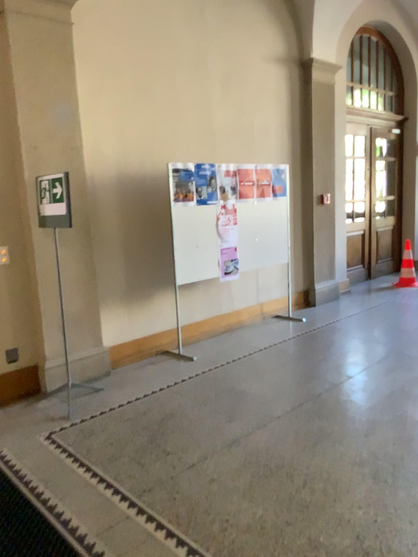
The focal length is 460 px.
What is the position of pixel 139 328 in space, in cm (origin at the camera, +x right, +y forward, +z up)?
(-70, 466, -57)

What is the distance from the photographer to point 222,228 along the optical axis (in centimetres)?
491

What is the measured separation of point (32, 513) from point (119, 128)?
3247 mm

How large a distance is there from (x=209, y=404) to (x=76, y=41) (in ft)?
10.6

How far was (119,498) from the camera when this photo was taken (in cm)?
244

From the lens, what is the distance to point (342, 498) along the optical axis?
2359 mm

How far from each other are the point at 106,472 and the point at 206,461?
588 millimetres

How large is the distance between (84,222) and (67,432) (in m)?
1.79

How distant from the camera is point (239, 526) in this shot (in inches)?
86.4

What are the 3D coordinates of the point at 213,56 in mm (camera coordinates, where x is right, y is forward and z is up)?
(56, 4938, 2315)

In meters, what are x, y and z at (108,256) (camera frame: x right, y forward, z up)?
(-0.94, 4.37, 0.15)

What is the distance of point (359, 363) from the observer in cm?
417

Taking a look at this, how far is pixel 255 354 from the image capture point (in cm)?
454

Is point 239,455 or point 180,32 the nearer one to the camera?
point 239,455

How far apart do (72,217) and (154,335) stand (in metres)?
1.54

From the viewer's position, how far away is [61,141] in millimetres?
3826

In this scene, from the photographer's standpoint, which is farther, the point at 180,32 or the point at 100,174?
the point at 180,32

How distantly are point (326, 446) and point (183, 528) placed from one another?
3.56 feet

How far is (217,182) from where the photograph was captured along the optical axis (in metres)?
4.86

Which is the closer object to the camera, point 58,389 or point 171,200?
point 58,389

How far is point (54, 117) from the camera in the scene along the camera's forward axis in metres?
3.77

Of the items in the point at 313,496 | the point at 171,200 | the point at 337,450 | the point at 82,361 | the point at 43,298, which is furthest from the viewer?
the point at 171,200

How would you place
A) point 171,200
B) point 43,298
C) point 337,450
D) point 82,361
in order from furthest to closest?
point 171,200
point 82,361
point 43,298
point 337,450
